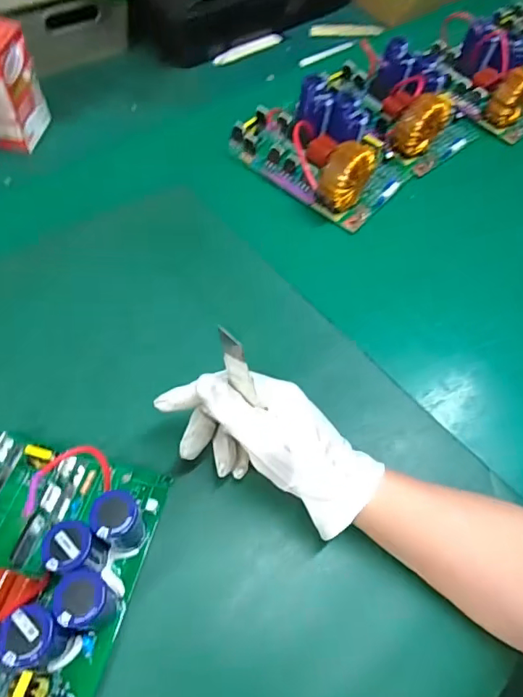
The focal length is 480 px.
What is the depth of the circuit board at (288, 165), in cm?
54.5
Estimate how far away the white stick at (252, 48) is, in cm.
69.0
